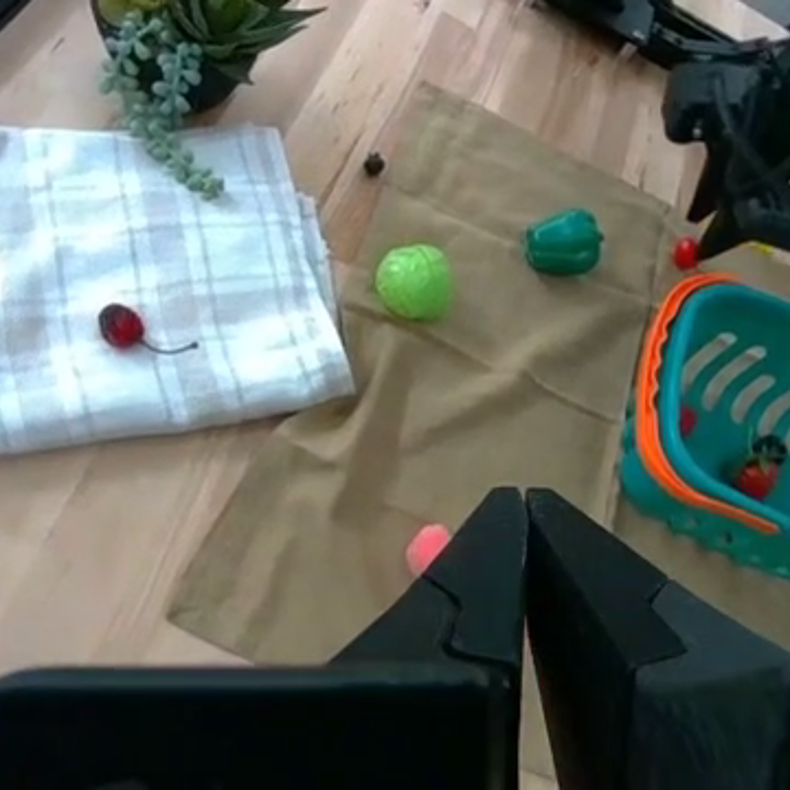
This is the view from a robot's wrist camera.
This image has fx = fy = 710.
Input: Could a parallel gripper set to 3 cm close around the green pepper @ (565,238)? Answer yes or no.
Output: no
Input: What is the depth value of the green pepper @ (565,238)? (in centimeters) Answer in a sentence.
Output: Relative to the camera, the green pepper @ (565,238) sits at a depth of 51.1 cm.
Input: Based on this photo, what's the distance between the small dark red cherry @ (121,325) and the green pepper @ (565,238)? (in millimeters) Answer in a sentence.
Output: A straight line from the small dark red cherry @ (121,325) to the green pepper @ (565,238) would be 297 mm long.
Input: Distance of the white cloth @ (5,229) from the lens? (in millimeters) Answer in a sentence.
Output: The white cloth @ (5,229) lies at roughly 384 mm from the camera.
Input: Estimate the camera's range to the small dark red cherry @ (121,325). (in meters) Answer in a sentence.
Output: The distance between the lens and the small dark red cherry @ (121,325) is 0.378 m.
